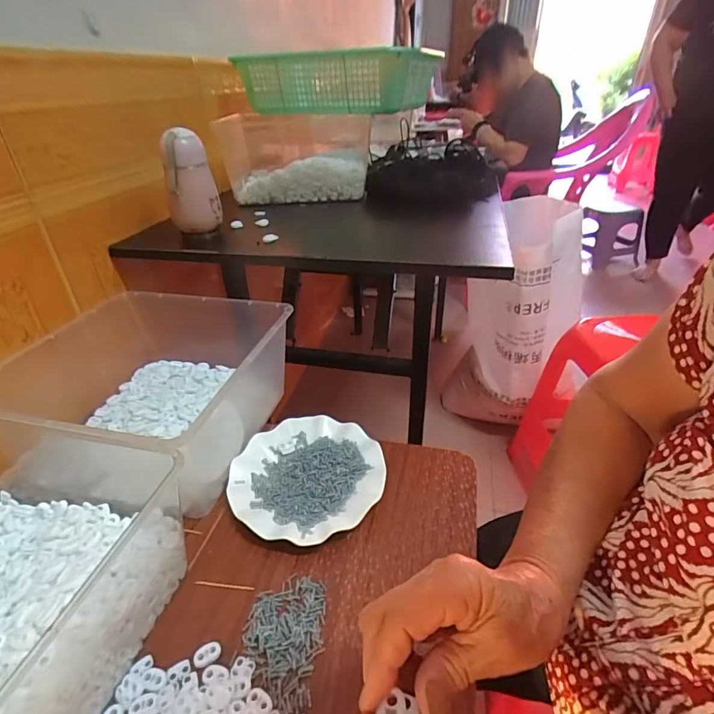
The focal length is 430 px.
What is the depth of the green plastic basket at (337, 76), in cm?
89.0
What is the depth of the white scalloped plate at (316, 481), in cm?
51.8
